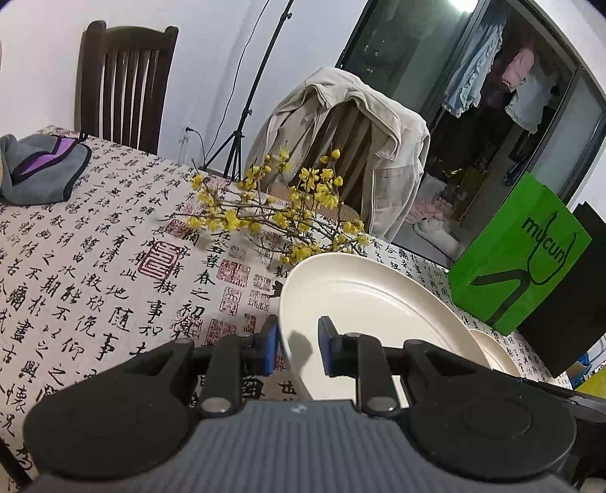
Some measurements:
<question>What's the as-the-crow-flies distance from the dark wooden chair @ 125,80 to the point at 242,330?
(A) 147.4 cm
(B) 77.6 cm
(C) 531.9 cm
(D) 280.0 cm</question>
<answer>B</answer>
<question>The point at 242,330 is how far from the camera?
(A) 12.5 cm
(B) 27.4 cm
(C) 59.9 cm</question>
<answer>B</answer>
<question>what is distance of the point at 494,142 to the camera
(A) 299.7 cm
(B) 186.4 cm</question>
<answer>A</answer>
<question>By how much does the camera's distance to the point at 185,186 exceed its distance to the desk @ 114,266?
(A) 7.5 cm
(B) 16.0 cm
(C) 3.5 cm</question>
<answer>B</answer>
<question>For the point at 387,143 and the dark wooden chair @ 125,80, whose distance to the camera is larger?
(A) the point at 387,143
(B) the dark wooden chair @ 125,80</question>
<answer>A</answer>
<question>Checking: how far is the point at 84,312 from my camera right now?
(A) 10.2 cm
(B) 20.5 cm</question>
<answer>B</answer>
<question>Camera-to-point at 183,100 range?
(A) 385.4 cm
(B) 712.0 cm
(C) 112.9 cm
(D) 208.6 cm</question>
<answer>C</answer>
